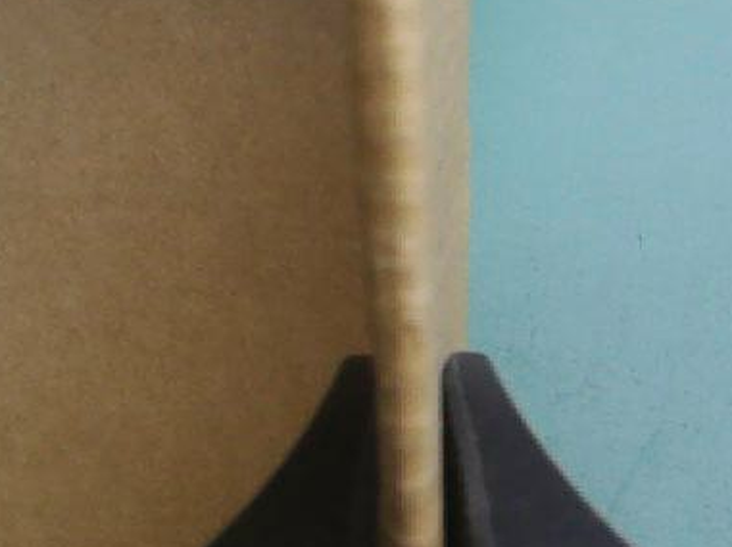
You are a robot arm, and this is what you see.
Measured from the camera, point (x=554, y=427) is 428 mm away.
The camera is separated from point (x=621, y=313) by 442 mm.
Point (x=665, y=436) has a depth from the camera of 423 mm.
In this image, point (x=731, y=144) is behind point (x=339, y=302) by roughly 291 mm.
